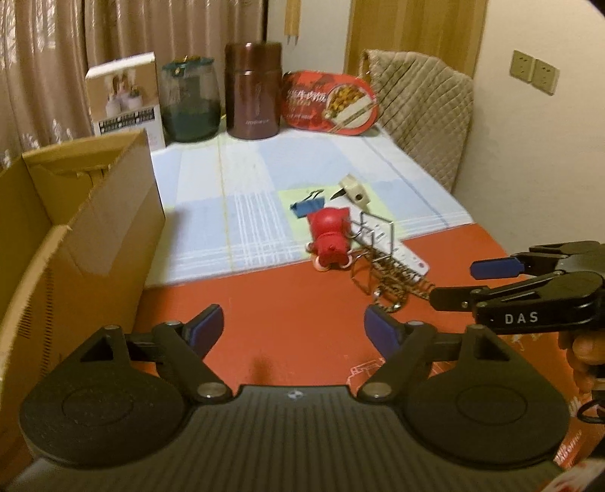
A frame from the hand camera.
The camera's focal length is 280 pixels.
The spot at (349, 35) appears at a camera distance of 53.4 centimetres.
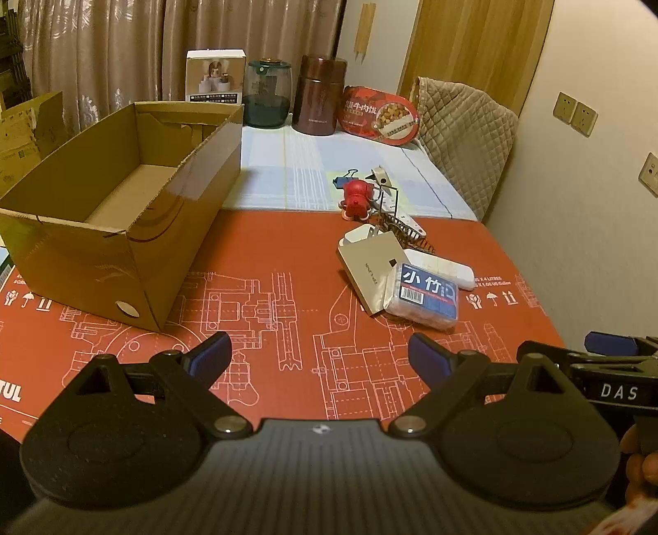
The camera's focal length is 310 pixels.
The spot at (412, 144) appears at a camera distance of 76.4 centimetres.
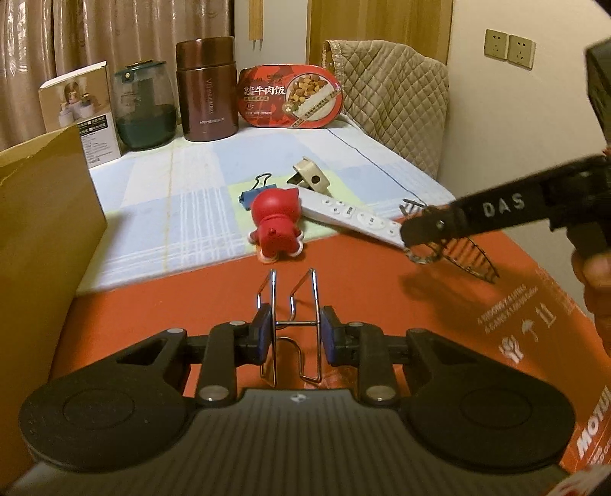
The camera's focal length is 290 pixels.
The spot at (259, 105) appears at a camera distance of 51.0 centimetres.
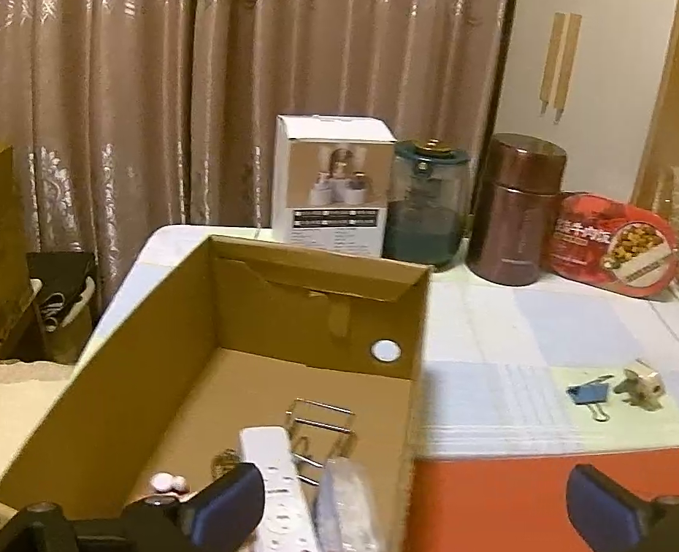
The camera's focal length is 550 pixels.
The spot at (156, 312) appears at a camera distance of 41.7 centimetres.
